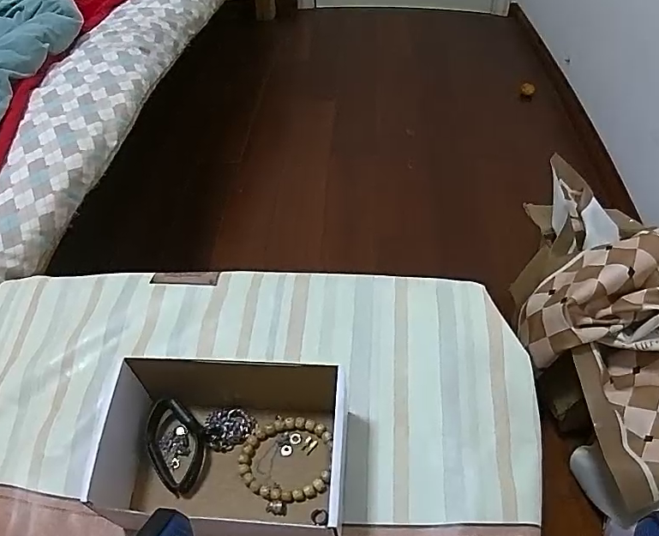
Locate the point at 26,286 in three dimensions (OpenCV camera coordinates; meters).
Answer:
(-0.356, 0.005, 0.549)

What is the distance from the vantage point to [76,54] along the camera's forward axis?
0.893 meters

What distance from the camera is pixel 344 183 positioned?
1326 millimetres

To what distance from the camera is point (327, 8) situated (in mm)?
2209

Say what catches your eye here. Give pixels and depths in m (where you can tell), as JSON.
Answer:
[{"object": "black bangle", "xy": [176, 433]}, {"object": "cloth-covered table", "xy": [416, 382], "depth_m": 0.435}, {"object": "wooden bead bracelet", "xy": [285, 454]}, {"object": "white open cardboard box", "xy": [108, 442], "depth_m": 0.354}]

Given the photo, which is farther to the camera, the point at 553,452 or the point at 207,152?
the point at 207,152

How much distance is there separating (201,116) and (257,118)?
0.618 ft

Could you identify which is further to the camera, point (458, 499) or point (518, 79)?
point (518, 79)

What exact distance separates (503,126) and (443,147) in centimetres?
24.0

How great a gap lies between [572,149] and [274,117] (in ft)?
2.905

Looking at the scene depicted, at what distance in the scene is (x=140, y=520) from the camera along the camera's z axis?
1.061ft

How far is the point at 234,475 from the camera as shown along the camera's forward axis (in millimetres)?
389

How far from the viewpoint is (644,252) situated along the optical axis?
699mm

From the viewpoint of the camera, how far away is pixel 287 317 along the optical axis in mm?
490

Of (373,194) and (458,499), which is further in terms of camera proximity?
(373,194)

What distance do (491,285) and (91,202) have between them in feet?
3.468

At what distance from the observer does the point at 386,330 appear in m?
0.473

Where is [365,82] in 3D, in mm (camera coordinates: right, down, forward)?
(101, -619, 1687)
